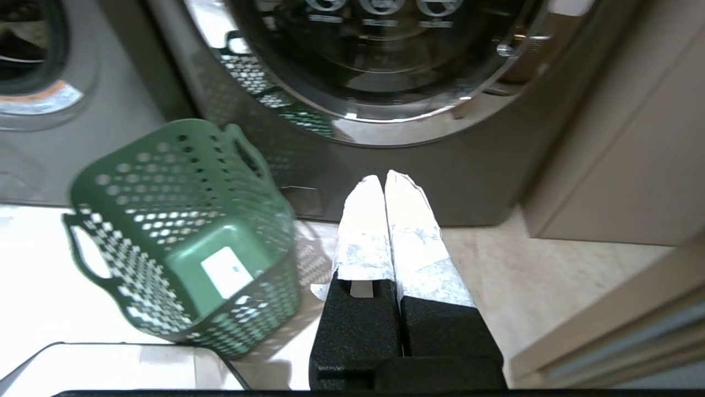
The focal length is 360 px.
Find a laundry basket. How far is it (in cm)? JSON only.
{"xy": [181, 231], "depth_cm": 82.3}
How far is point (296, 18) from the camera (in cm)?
48.6
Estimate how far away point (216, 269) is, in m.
0.823
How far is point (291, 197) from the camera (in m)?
0.820
